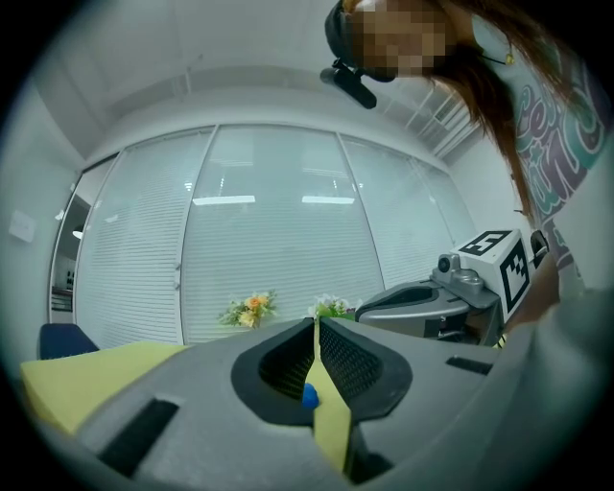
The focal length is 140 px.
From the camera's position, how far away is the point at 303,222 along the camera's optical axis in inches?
31.77

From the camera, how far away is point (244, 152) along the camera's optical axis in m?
0.874

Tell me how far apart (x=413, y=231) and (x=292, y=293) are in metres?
1.033

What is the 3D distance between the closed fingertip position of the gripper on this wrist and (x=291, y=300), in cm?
59.7

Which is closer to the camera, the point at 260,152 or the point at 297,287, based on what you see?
the point at 297,287

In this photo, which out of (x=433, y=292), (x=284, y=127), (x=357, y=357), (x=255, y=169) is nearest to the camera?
(x=357, y=357)

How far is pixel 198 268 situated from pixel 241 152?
0.824 metres

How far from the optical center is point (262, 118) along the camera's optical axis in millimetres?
1044

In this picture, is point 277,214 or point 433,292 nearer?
point 433,292

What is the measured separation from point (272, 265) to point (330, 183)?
2.194 feet

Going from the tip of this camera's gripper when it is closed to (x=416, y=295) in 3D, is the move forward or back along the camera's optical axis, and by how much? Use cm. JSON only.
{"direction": "forward", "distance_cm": 3.3}

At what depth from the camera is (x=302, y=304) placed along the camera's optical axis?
26.25 inches

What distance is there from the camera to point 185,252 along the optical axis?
594 mm

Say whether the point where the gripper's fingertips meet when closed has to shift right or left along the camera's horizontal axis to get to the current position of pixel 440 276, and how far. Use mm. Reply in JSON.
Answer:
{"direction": "right", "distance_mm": 139}

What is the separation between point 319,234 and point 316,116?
4.555 ft

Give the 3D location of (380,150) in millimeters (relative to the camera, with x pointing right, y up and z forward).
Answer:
(752, 1053, 1336)

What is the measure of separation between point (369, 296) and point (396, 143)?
193.7 cm

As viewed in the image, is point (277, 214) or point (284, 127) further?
point (284, 127)

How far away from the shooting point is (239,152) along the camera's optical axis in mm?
866

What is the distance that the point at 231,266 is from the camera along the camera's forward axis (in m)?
0.641

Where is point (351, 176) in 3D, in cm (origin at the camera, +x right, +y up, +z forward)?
(30.6, 53.0, 103.3)

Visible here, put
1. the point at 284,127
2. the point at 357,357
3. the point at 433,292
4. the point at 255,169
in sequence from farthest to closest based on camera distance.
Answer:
1. the point at 284,127
2. the point at 255,169
3. the point at 433,292
4. the point at 357,357

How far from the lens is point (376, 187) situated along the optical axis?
1.073 metres

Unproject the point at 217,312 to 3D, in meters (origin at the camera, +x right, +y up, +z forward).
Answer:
(-0.430, -0.303, 0.559)

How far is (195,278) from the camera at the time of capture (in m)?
0.574

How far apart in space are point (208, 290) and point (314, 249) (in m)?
0.561

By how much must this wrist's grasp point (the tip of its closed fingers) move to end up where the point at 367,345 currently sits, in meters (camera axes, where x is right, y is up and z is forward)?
(0.019, 0.005, -0.051)
